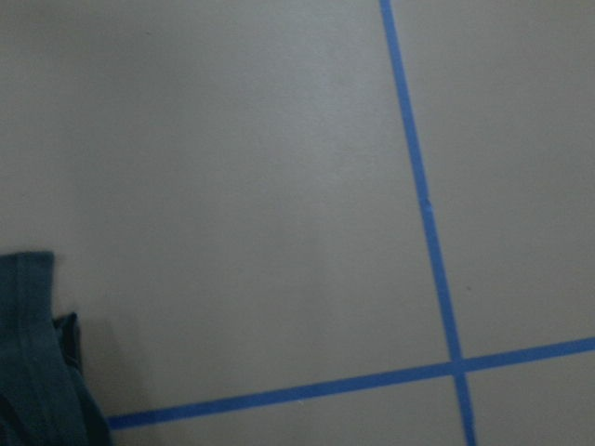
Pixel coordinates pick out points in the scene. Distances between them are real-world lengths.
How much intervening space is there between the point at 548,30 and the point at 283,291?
336 mm

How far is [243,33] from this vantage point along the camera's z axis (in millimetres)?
386

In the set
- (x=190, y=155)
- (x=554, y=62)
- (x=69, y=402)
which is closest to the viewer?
(x=69, y=402)

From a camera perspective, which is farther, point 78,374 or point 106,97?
point 106,97

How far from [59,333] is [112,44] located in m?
0.25

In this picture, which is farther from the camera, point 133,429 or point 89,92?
point 89,92

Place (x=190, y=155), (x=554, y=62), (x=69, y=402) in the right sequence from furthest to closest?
1. (x=554, y=62)
2. (x=190, y=155)
3. (x=69, y=402)

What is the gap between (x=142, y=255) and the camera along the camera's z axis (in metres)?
0.34

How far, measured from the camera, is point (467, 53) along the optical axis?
0.39 m

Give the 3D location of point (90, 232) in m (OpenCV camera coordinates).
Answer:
(-0.167, 0.009, 0.344)

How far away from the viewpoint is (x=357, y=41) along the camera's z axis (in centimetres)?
38.6

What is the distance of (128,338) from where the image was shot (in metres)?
0.33

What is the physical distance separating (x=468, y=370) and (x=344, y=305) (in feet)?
0.34

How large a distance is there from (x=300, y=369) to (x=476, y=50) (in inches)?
12.39

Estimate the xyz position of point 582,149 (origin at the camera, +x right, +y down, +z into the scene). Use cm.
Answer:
(24.3, -6.2, 36.7)

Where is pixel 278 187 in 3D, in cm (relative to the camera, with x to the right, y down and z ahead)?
(-1.7, -2.9, 35.6)

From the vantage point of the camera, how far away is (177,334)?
328 mm

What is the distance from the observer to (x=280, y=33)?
38.6cm

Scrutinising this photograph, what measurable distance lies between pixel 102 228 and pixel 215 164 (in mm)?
103

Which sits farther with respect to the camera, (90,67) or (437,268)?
(90,67)

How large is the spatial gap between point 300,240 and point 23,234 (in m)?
0.22

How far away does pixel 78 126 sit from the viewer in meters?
0.36

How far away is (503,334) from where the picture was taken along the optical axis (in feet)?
1.09
